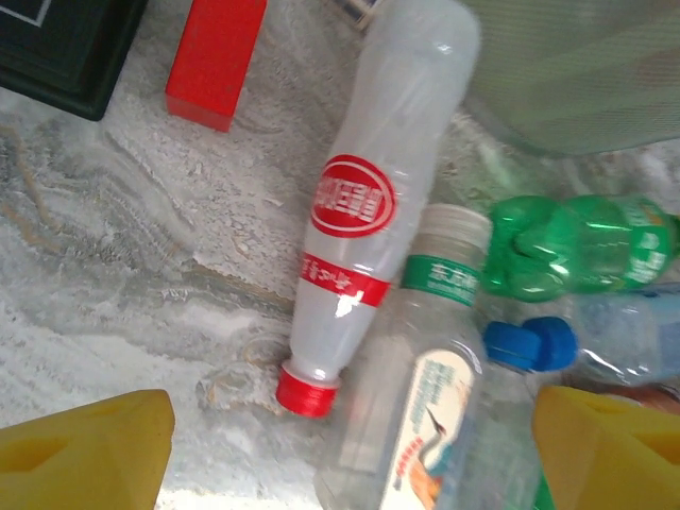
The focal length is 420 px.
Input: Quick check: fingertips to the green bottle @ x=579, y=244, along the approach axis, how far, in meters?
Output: Roughly 0.137m.
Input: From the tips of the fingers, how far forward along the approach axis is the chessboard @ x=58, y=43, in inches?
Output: Approximately 4.0in.
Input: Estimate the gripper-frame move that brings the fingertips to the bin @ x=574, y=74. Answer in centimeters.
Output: Move 10.3cm to the right, 6.5cm up and 14.1cm forward.
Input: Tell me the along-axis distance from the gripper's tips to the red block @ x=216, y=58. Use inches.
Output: About 5.2in.
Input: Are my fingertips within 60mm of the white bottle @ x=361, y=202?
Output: No
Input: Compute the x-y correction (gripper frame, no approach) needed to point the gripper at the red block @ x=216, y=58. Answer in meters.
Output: Shift 0.059m to the left and 0.071m up.
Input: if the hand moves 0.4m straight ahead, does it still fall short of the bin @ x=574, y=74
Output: No
